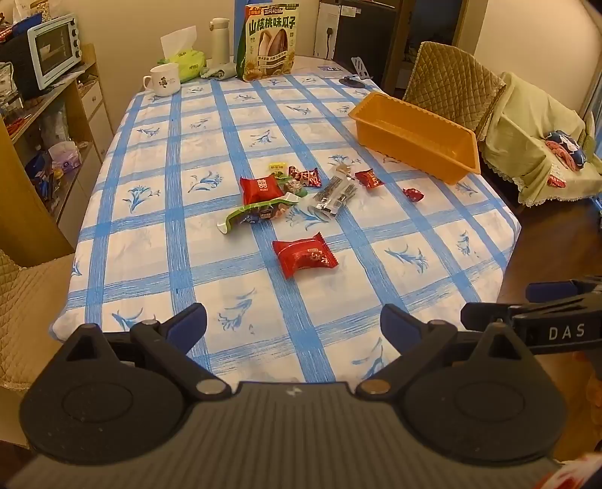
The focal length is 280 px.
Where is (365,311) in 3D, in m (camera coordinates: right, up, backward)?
(0.082, -0.084, -0.308)

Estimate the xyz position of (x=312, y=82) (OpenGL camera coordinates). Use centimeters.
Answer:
(5.6, 48.1, -77.0)

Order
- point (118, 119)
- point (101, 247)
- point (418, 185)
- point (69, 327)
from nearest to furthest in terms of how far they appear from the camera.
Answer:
point (69, 327) → point (101, 247) → point (418, 185) → point (118, 119)

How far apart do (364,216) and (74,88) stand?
1315 mm

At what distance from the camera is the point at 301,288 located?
1.053ft

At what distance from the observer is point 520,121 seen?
1.53 meters

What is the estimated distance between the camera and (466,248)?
383 millimetres

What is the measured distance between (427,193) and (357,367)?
0.34m

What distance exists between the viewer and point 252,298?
0.31m

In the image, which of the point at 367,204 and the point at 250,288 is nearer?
the point at 250,288

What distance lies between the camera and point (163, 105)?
2.035 ft

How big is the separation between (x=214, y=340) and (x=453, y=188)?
1.621ft

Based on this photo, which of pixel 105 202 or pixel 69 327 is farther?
pixel 105 202

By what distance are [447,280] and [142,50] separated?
1.62 meters

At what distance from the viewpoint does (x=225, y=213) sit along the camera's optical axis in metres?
0.39

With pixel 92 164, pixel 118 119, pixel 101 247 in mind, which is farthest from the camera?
pixel 118 119

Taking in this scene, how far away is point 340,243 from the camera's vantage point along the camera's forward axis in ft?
1.21

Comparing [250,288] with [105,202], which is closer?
[250,288]

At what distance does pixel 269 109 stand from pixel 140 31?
3.637 feet

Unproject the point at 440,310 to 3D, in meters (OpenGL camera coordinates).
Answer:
(0.185, -0.092, -0.313)

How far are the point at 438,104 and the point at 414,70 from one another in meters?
0.20

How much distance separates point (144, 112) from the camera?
23.51 inches

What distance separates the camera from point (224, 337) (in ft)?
0.90
